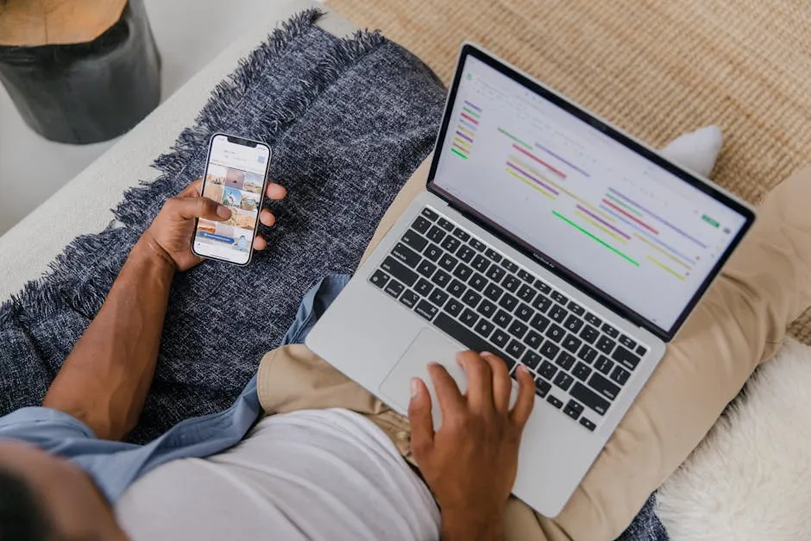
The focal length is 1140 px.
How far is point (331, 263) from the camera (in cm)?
124.2
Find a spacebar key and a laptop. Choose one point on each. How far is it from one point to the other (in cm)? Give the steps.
Spacebar key: pixel (468, 337), depth ≈ 113.4 cm
Laptop: pixel (534, 268), depth ≈ 114.7 cm
Gap in the image plane ≈ 9.6 cm
Depth gap = 114.7 - 113.4 = 1.3 cm
Total distance = √(gap in the image plane² + depth gap²) = √(9.6² + 1.3²) = 9.7 cm
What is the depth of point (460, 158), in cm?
111.1
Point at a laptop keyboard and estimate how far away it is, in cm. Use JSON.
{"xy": [509, 316], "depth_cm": 113.5}
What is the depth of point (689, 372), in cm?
112.2
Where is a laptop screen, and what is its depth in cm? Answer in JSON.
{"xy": [581, 196], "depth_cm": 105.2}
